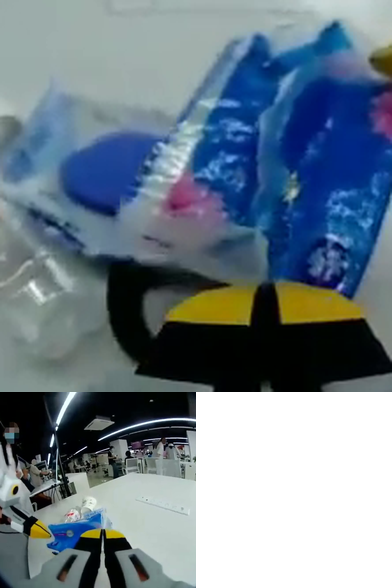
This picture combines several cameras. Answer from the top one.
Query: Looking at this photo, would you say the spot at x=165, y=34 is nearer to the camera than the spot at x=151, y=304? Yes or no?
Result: no
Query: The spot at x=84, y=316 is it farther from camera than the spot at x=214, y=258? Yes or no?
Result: yes
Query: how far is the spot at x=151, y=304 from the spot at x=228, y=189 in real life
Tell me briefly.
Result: Around 104 mm.
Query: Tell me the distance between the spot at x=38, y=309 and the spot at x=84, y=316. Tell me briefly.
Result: It comes to 40 mm.
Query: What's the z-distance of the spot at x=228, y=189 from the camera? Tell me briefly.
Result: That's 158 mm.
